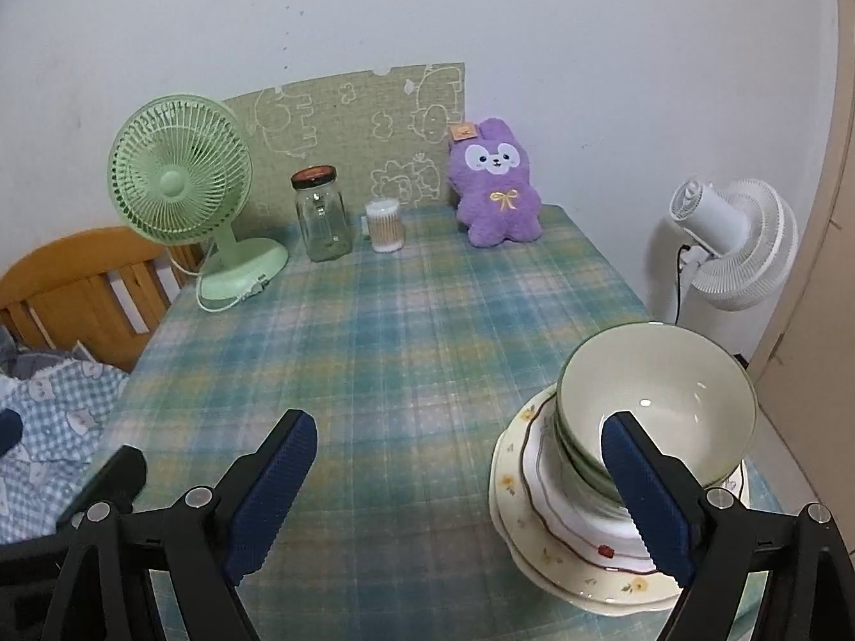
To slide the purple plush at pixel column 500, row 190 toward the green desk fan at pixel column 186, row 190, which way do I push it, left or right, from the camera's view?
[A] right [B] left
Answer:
[B] left
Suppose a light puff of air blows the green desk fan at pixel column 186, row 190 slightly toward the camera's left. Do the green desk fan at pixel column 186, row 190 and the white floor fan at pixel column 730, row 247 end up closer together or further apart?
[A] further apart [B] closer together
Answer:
[A] further apart
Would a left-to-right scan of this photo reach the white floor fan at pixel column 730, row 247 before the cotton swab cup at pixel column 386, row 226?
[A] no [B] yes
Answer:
[A] no
